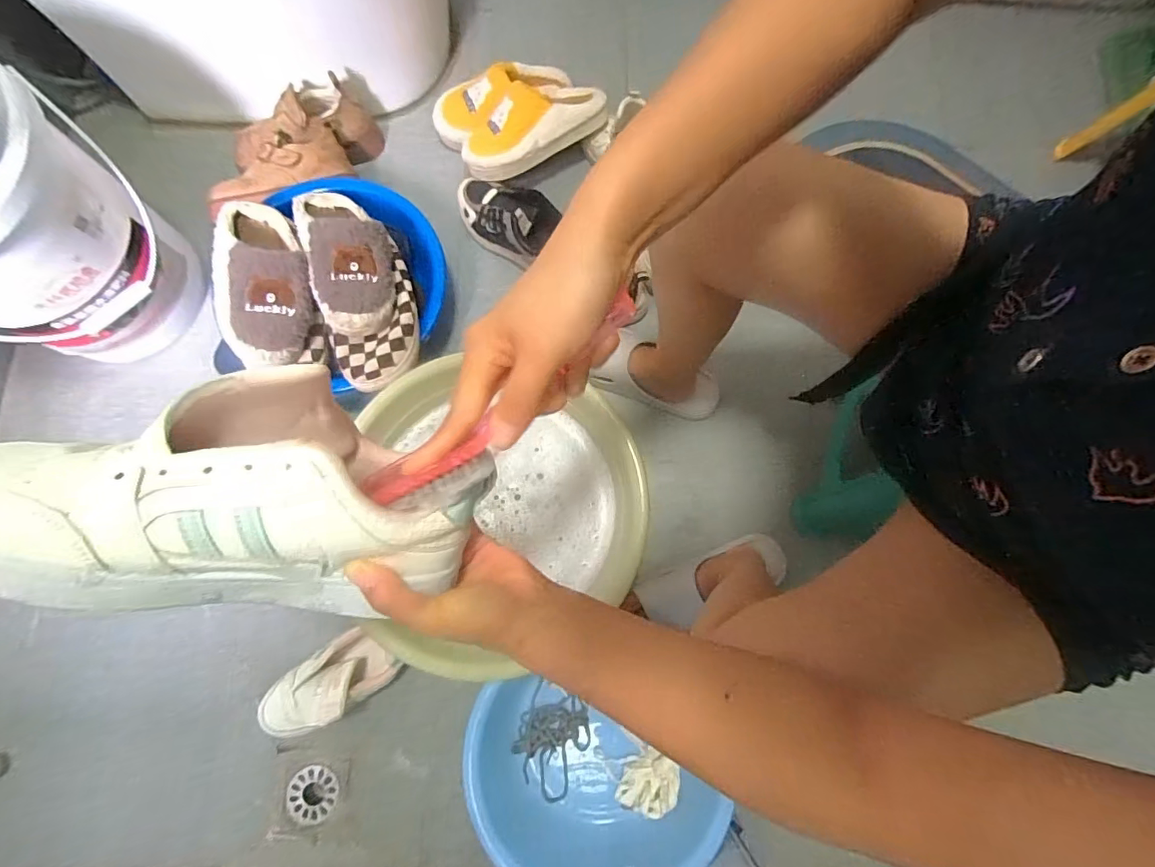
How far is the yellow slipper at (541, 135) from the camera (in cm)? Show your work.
Edge pixels: (466, 167), (603, 91)
True size parallel to the image plane ≈ 25.6 cm
Size in pixels = √((603 − 466)² + (167 − 91)²) = 157 px
Focal length ≈ 500 px
Depth = focal length × true size ÷ size in pixels = 500 × 25.6 ÷ 157 = 81.5 cm
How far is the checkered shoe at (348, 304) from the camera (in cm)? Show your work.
Edge pixels: (313, 191), (378, 391)
True size parallel to the image plane ≈ 29.2 cm
Size in pixels = √((378 − 313)² + (391 − 191)²) = 210 px
Depth = focal length × true size ÷ size in pixels = 500 × 29.2 ÷ 210 = 69.5 cm
